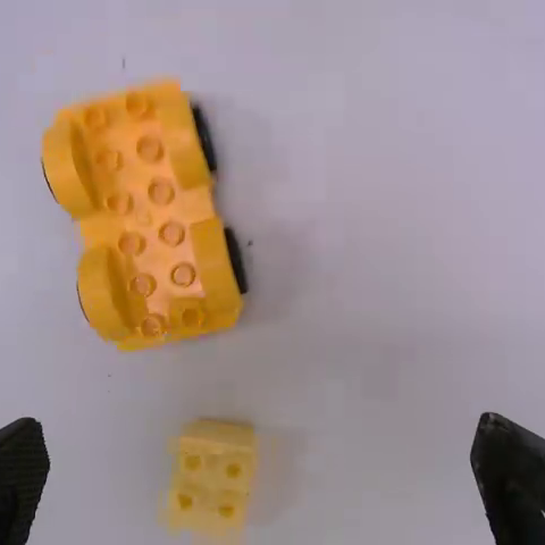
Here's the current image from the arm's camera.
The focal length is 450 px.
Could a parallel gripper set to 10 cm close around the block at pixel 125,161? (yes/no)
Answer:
yes
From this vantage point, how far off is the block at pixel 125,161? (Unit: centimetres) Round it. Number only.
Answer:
16
